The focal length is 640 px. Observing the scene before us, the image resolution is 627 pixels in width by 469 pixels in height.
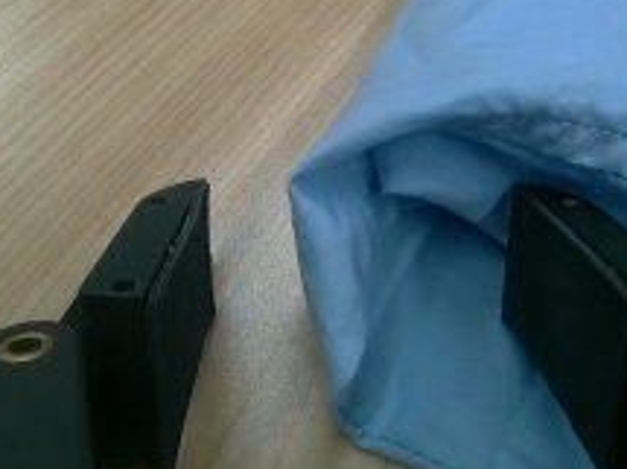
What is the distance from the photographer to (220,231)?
117 millimetres

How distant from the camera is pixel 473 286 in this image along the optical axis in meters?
0.09

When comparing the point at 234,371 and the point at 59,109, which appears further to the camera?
the point at 59,109

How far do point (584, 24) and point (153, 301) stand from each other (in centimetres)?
6.5

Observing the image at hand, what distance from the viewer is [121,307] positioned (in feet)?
0.23

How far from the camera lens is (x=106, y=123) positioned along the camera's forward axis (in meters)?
0.13

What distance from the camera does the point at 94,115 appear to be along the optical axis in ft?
0.42

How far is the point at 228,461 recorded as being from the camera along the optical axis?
0.10 m

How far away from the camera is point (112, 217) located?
11.8 cm

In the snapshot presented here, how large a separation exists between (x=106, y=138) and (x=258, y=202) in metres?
0.04

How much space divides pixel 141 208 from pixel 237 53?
0.06 meters

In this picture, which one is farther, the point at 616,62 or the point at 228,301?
the point at 228,301

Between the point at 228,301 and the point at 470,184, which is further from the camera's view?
the point at 228,301

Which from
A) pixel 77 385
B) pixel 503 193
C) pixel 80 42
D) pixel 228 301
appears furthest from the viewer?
pixel 80 42

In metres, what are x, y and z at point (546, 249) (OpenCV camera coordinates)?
(0.029, 0.002, 0.080)

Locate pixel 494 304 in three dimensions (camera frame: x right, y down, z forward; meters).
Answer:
(0.026, 0.010, 0.093)

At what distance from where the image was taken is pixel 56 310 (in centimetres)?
10.9

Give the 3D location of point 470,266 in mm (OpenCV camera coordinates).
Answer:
(24, 5, 96)

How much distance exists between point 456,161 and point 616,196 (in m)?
0.02

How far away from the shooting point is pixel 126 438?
0.242ft

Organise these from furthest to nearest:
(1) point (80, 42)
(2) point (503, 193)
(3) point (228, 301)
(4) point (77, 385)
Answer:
1. (1) point (80, 42)
2. (3) point (228, 301)
3. (2) point (503, 193)
4. (4) point (77, 385)

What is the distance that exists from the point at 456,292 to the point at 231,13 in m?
0.09

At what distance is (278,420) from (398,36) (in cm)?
6.2
